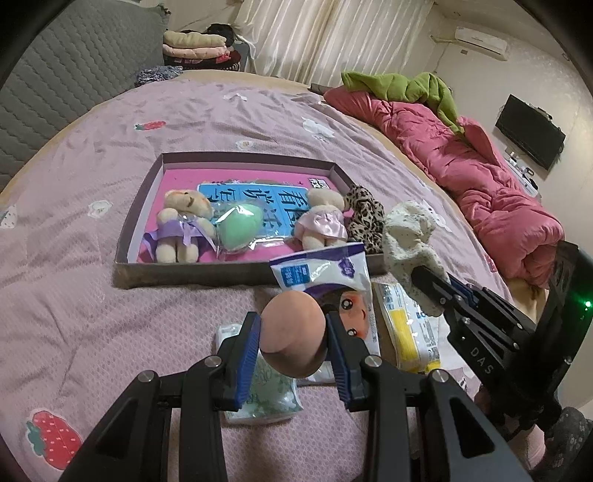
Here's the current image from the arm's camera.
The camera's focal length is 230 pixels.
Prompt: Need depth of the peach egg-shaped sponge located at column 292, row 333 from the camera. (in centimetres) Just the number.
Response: 10.3

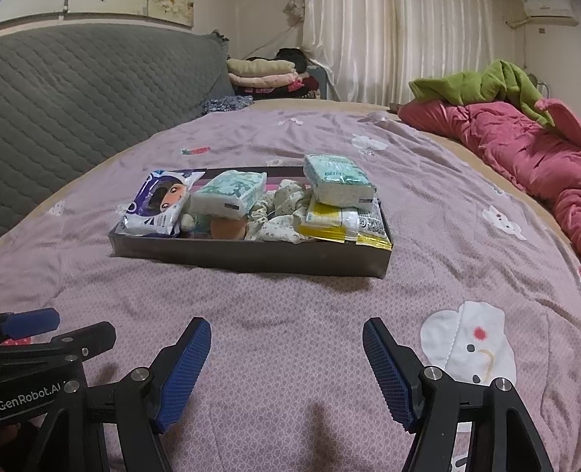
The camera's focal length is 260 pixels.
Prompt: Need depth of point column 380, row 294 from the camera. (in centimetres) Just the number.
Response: 20.9

